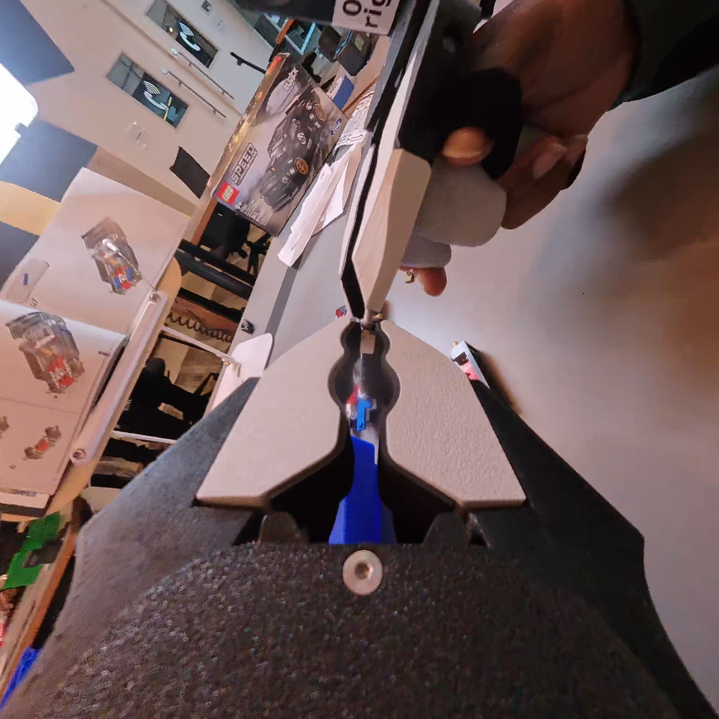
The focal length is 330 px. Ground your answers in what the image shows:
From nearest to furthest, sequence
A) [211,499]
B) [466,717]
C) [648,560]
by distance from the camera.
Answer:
1. [466,717]
2. [211,499]
3. [648,560]

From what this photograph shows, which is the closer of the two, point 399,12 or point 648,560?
point 648,560

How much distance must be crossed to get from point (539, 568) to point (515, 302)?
0.189 meters

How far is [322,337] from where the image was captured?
11.2cm

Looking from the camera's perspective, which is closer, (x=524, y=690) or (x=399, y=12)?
(x=524, y=690)

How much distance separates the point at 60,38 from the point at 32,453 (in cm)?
571.0

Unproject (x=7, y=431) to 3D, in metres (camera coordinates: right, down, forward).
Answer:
(-0.353, 0.071, 0.341)

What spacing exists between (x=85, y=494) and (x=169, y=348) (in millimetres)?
2124

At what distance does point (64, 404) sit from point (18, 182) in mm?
364

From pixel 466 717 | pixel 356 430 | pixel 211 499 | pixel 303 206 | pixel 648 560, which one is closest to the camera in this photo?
pixel 466 717

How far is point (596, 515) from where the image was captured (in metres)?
0.061

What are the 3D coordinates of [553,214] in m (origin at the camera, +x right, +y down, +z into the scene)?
(0.132, -0.100, 0.214)

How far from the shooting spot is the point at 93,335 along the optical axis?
37.2 cm

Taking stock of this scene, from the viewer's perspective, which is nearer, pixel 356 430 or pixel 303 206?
pixel 356 430

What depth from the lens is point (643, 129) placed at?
0.186m

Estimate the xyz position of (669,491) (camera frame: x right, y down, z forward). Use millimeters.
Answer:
(126, 53, 130)

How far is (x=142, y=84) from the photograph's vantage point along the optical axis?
405.4 cm

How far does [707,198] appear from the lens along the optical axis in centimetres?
15.2

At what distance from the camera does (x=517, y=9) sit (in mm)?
121

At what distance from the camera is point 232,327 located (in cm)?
270.4

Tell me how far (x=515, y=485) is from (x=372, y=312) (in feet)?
0.273

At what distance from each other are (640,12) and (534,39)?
0.058 metres

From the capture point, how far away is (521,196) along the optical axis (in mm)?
157
